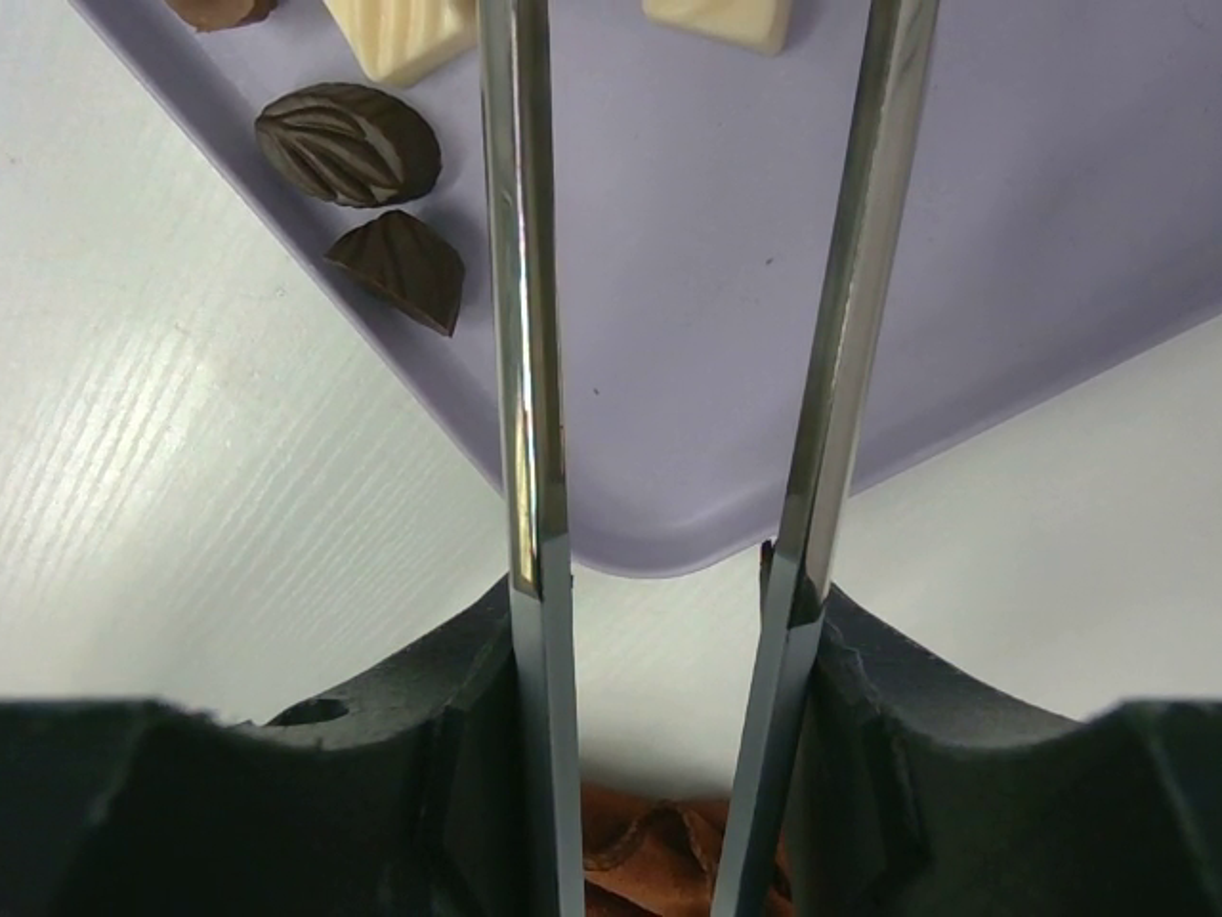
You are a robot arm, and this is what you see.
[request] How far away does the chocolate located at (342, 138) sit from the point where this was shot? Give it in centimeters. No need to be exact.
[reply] It's 17cm away.
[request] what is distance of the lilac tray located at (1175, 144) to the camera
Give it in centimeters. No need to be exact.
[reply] Depth: 16cm.
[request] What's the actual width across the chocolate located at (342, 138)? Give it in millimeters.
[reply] I'd estimate 24mm.
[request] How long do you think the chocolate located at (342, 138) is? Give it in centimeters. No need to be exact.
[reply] About 4cm.
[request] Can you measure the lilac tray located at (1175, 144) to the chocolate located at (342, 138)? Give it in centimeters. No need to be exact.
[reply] They're about 16cm apart.
